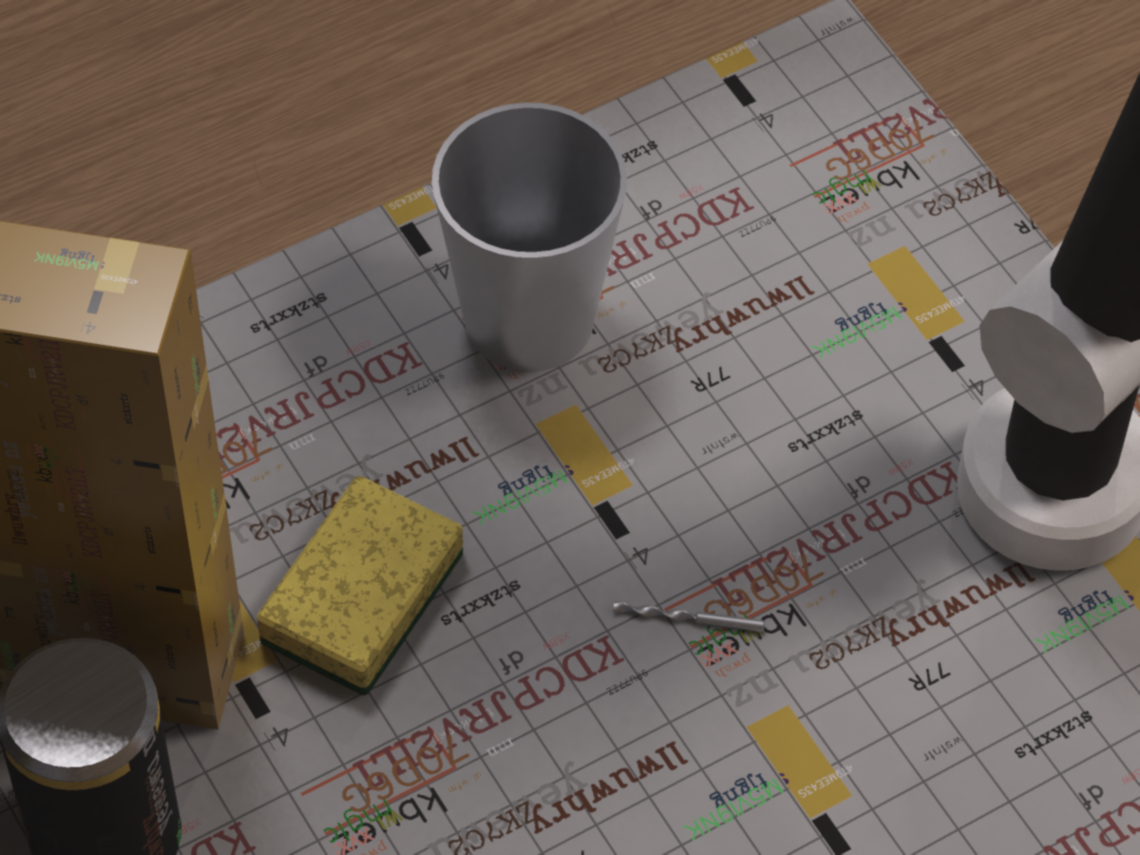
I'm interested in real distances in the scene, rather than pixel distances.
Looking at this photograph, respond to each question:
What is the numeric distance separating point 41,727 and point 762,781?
32.7 cm

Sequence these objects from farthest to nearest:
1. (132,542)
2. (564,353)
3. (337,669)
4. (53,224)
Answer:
(53,224) → (564,353) → (337,669) → (132,542)

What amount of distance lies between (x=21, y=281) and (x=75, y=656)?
184 millimetres

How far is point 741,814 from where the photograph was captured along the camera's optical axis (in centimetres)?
147.6

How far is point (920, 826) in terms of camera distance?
1.47 meters

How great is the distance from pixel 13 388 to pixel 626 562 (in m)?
0.36

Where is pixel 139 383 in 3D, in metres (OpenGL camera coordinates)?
(-0.163, 0.017, -1.269)

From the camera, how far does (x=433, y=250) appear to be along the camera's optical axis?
1644mm

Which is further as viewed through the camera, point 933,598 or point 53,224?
point 53,224

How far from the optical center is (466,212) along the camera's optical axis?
62.27 inches

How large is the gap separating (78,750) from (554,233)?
0.39 meters

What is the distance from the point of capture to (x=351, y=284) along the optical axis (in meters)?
1.63

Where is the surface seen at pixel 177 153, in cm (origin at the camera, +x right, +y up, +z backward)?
(-29.4, 20.5, -251.0)

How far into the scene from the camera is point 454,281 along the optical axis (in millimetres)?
1582

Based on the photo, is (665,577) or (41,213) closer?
(665,577)

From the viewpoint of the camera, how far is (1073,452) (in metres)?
1.49

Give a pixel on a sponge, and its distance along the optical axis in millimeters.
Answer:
[360, 585], 1509 millimeters

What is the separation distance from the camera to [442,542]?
1.52 m
